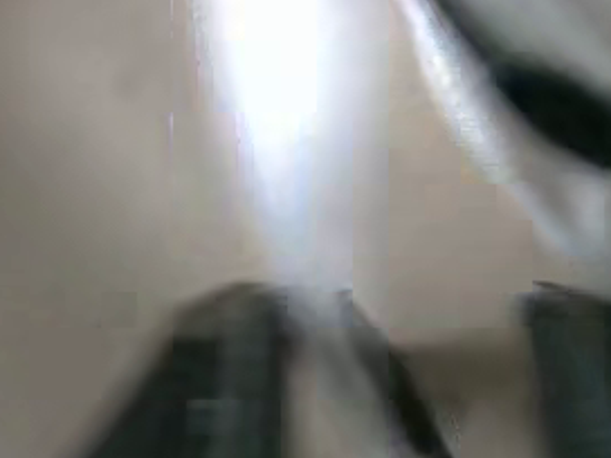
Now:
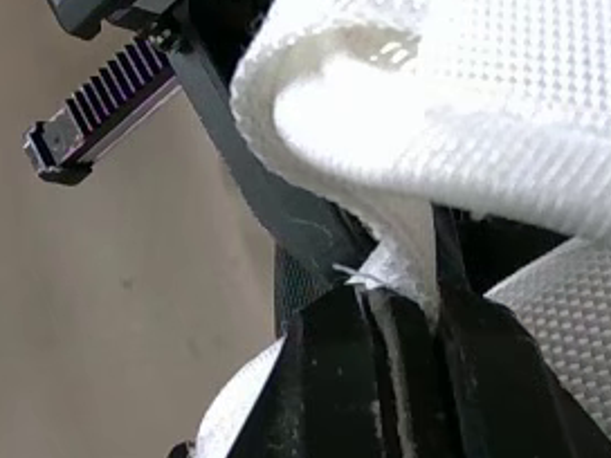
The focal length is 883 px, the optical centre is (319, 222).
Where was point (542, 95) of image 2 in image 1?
out of view
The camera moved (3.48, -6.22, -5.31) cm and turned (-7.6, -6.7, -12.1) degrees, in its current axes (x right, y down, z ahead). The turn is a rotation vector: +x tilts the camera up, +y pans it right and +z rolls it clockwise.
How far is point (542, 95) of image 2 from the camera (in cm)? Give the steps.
Match in image 1: out of view, so can't triangulate
Depth by eye ≈ 6.5 cm
